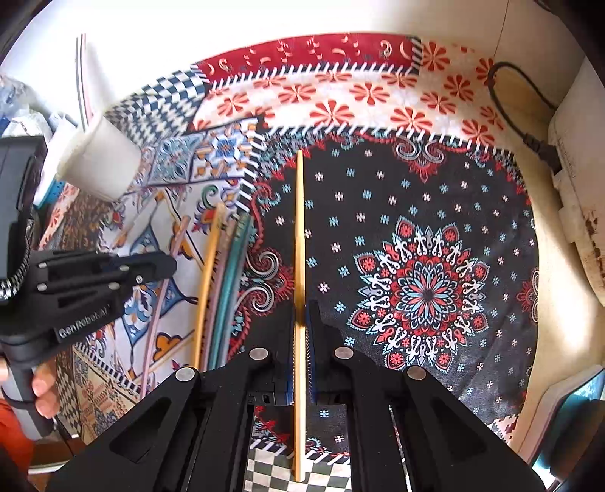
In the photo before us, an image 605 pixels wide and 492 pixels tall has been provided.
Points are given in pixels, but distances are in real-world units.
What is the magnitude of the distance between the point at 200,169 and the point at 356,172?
0.141 m

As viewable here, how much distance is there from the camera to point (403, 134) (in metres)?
0.166

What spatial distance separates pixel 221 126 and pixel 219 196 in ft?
0.286

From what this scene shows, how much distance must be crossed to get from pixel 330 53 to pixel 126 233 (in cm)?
29.1

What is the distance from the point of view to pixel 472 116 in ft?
0.512

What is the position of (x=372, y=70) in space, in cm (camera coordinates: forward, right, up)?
(18.9, 8.3, 19.6)

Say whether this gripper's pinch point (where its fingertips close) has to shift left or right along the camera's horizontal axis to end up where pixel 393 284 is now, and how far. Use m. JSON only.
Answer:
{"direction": "right", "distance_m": 0.062}

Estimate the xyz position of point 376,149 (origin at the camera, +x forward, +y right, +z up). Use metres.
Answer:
(0.168, 0.065, 0.081)

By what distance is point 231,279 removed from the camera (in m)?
0.162

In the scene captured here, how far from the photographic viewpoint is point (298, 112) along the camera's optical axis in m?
0.191

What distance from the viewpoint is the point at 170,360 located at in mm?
160

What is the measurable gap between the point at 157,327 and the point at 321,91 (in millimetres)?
269

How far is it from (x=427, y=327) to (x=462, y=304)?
0.099ft

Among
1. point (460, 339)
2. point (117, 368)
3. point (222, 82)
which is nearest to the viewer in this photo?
point (460, 339)

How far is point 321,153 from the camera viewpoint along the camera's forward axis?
17.6 cm

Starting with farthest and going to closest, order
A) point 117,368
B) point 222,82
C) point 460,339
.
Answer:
point 222,82
point 117,368
point 460,339

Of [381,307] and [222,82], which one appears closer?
[381,307]

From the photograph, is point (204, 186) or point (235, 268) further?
point (204, 186)

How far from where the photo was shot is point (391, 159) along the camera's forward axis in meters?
0.163

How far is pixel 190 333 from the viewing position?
0.162 meters

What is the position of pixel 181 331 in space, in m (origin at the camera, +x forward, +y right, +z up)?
(0.164, -0.093, -0.066)

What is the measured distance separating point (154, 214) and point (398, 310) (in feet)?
0.751

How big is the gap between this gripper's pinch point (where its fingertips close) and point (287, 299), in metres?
0.025

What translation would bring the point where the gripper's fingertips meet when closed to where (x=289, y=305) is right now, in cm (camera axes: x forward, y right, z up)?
(2.3, -0.5, 0.0)

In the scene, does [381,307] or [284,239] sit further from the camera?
[284,239]

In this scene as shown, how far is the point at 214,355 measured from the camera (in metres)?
0.151

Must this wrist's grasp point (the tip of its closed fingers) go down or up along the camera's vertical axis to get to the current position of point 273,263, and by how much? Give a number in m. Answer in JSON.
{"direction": "up", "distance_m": 0.027}
